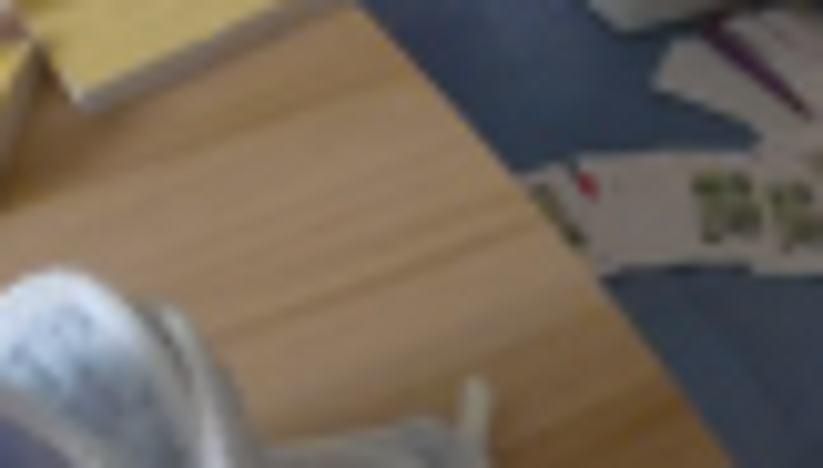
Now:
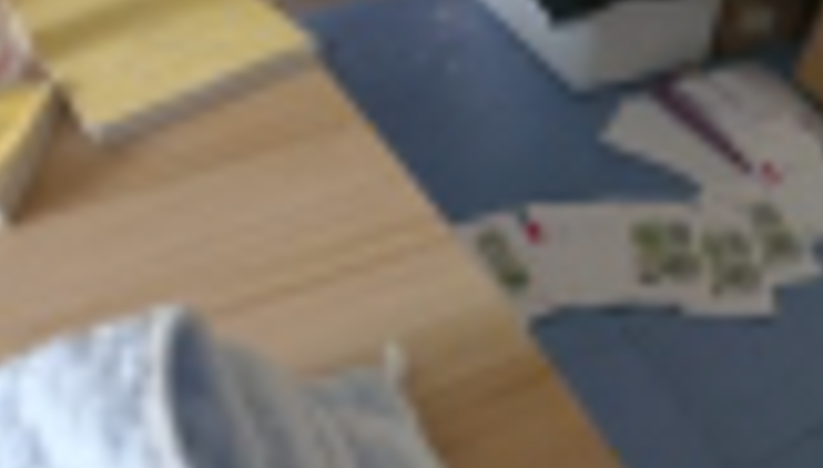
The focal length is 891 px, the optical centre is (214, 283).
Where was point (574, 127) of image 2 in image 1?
[622, 71]
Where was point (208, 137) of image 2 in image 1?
[222, 98]
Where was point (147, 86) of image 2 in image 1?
[146, 39]
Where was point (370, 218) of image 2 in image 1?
[434, 197]
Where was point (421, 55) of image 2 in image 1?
out of view
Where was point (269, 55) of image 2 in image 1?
out of view
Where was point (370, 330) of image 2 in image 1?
[444, 351]
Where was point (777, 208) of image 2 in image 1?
out of view
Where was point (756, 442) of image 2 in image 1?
out of view
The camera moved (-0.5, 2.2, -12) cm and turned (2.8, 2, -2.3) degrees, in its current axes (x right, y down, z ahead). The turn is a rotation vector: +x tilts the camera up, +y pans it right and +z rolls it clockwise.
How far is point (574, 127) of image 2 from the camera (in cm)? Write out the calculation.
Match in image 1: (622, 71)
Lens distortion: too large to triangulate
Estimated depth ≈ 163.2 cm
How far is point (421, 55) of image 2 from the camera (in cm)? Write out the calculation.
Match in image 1: out of view, so can't triangulate
Estimated depth ≈ 189.0 cm
